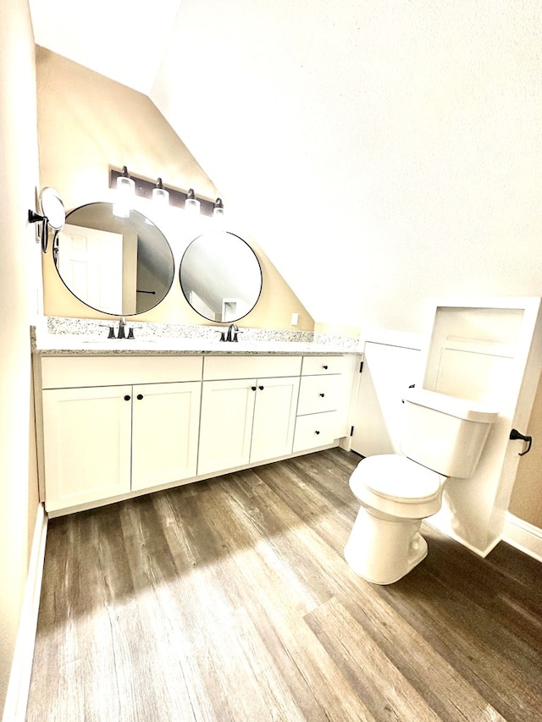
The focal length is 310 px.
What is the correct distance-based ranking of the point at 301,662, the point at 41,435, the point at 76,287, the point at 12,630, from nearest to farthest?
the point at 12,630 → the point at 301,662 → the point at 41,435 → the point at 76,287

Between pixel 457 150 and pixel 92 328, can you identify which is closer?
pixel 457 150

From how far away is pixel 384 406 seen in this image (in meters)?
2.21

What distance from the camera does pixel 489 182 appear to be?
3.58ft

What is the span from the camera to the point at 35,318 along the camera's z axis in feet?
4.56

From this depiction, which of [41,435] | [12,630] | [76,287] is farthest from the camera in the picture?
[76,287]

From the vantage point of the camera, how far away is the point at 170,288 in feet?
6.68

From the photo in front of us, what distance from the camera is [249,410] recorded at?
6.22 ft

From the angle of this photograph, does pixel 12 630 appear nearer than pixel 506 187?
Yes

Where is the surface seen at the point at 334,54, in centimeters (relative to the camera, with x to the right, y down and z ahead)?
(22, -105, 106)

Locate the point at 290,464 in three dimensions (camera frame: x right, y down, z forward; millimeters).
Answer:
(143, 743, 2219)

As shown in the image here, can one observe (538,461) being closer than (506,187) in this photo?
No

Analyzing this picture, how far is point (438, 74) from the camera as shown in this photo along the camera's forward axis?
36.7 inches

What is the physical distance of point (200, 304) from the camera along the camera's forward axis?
2180mm

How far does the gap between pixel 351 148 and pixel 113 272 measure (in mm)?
1449

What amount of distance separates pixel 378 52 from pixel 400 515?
1627 millimetres

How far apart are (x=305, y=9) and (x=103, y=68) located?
1.28 meters

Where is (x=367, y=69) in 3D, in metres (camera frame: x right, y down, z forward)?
(0.32, -0.98, 1.03)

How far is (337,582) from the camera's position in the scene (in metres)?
1.28

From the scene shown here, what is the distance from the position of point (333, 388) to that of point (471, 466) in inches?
39.8

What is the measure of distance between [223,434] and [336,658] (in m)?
1.10

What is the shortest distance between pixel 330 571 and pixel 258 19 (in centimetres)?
217

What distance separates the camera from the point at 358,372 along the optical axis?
2.39 metres
